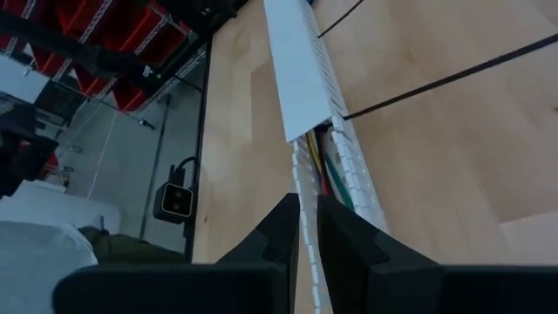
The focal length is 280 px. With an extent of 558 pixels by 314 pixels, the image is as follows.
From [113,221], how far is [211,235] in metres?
2.479

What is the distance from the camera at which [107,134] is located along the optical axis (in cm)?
337.3

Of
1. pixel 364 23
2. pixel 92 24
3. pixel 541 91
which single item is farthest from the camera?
pixel 92 24

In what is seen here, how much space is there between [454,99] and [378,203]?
0.105 meters

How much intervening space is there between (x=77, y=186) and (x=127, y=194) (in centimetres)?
117.4

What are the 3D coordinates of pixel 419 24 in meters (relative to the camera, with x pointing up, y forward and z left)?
(0.134, 0.282, -0.139)

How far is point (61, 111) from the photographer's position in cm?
310.6

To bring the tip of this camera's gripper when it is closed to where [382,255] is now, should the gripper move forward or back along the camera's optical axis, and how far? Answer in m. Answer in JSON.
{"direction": "back", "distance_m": 0.048}

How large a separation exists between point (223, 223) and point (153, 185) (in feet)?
6.659

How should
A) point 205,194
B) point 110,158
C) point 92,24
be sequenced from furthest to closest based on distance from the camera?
point 110,158, point 92,24, point 205,194

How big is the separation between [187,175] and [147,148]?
7.702 feet

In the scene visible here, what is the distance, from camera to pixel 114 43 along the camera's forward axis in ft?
6.592

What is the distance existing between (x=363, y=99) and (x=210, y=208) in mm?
245

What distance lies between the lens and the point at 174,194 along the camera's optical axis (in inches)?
15.66

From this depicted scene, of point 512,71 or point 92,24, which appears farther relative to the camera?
point 92,24

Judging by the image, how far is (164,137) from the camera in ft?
7.919

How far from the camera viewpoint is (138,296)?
0.036m

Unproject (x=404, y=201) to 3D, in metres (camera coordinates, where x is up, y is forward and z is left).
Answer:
(-0.034, 0.224, -0.097)

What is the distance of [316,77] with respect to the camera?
283 mm

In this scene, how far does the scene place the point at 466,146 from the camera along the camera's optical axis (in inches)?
8.26

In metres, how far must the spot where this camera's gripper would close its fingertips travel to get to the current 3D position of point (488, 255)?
0.141

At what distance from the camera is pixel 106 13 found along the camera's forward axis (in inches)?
73.77

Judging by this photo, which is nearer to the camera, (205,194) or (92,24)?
(205,194)

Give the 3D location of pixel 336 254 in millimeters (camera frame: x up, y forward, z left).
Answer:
(-27, 79, -15)

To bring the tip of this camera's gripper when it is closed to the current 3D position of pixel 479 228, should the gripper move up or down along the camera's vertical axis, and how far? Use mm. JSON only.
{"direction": "down", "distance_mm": 27}

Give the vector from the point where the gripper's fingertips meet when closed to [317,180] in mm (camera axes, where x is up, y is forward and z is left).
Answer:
(-3, 172, -25)

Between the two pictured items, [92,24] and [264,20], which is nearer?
[264,20]
